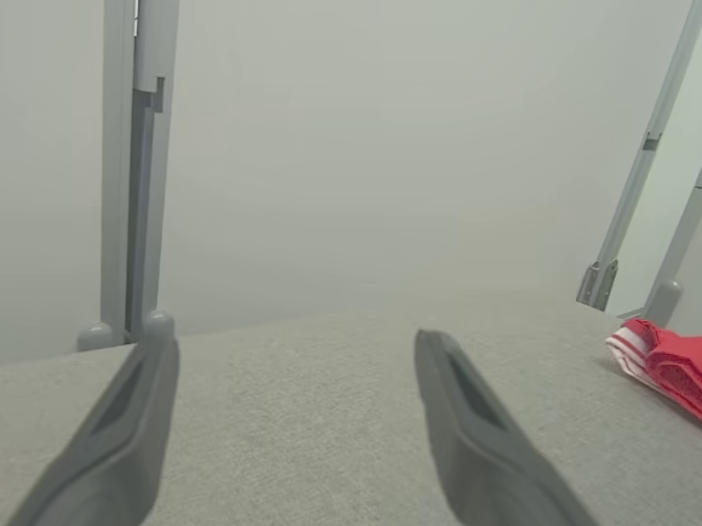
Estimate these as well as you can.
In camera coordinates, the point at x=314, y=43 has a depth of 26.6 inches.
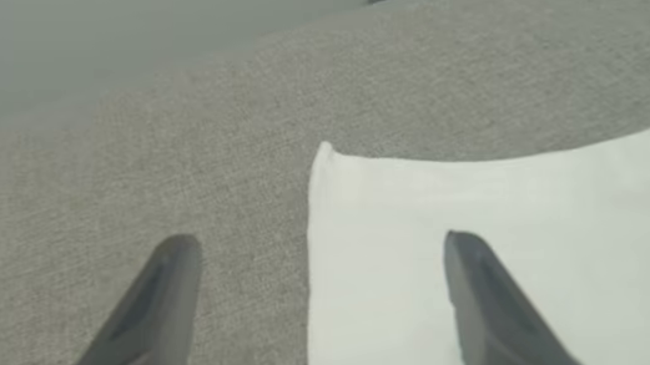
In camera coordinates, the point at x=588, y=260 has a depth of 5.7 inches.
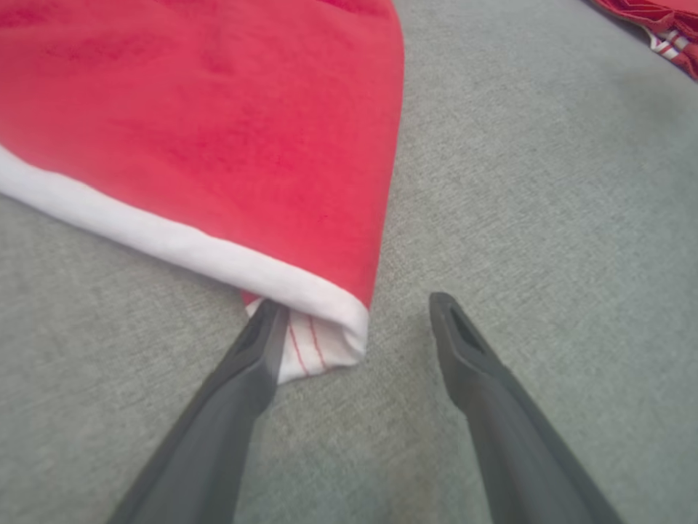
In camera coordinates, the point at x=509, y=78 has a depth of 7.2 inches.
